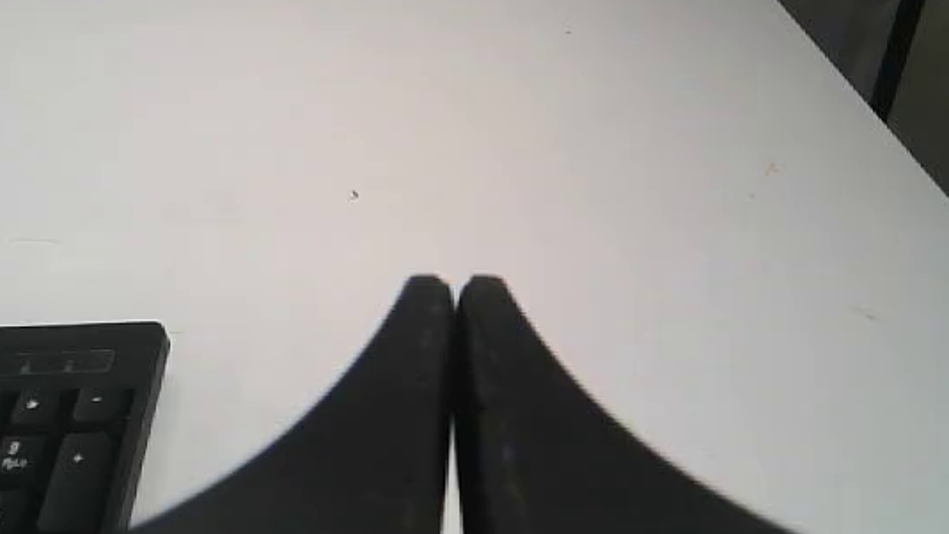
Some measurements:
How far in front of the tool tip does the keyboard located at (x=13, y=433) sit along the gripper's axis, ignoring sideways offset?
About 5.4 inches.
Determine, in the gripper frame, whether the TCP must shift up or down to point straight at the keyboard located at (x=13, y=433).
Down.
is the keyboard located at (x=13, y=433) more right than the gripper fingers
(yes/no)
No
